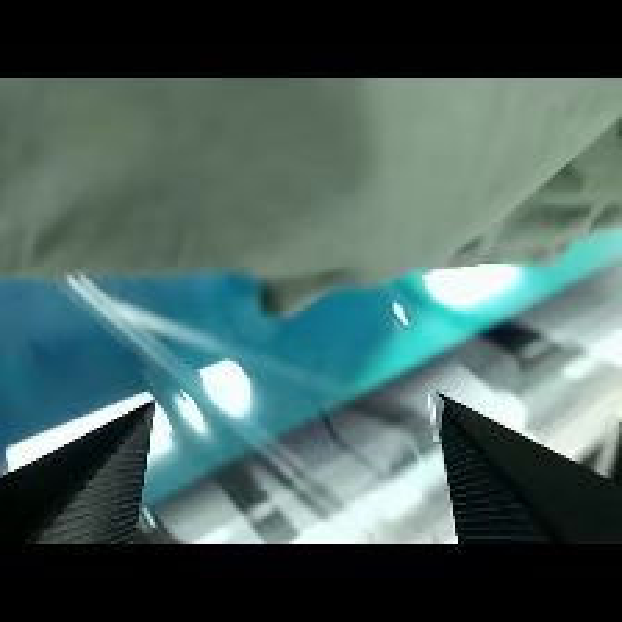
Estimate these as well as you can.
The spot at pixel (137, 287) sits 10.6 inches from the camera.
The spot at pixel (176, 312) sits 11.3 inches from the camera.
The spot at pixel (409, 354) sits 16.3 inches from the camera.
